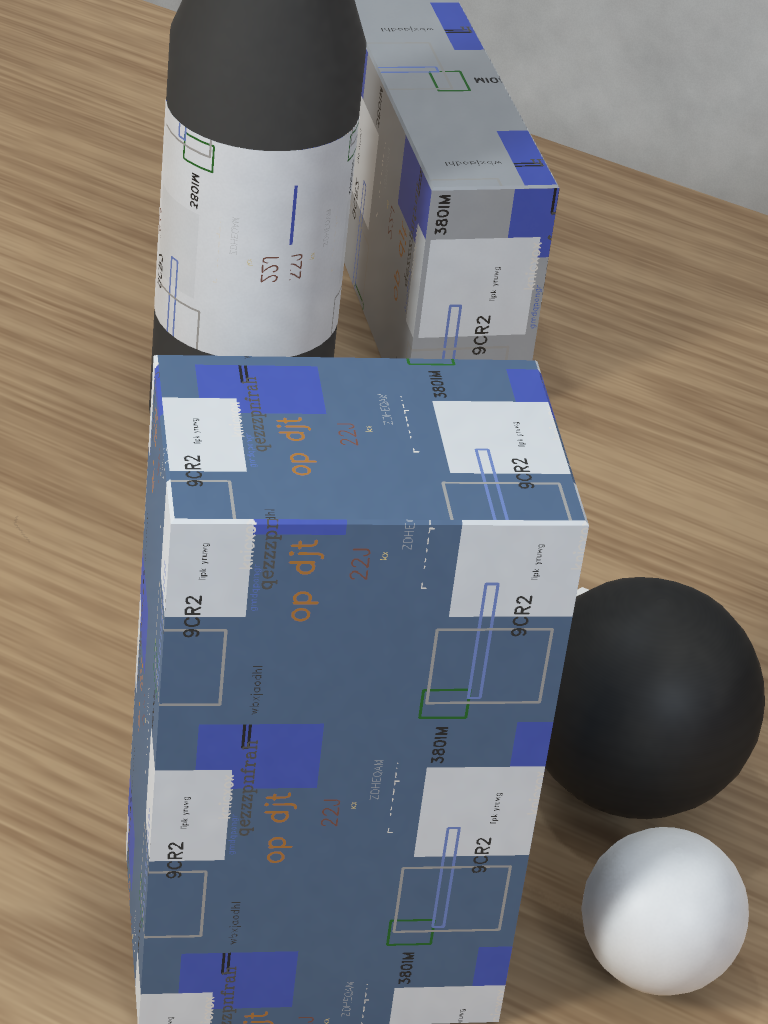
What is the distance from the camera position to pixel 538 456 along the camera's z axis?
0.59m

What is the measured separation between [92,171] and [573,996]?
17.38 inches

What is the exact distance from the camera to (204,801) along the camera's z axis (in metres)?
0.60

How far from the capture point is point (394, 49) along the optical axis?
907 mm

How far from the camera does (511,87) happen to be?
1461 millimetres

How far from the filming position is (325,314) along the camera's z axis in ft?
2.73

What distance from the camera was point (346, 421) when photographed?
59.1 centimetres

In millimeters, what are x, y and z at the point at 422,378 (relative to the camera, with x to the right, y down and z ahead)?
(9, -31, 608)

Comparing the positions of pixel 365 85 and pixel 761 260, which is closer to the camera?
pixel 365 85

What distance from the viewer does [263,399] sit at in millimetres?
594

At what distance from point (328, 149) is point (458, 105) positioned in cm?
10.0

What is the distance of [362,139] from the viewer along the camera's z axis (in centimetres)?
91.9

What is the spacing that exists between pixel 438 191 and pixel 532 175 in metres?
0.03

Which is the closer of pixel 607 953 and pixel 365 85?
pixel 607 953

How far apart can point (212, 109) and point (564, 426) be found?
0.18m

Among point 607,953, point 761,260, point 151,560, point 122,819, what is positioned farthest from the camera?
point 761,260

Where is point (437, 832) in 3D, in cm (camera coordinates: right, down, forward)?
(1.3, 7.6, 61.9)
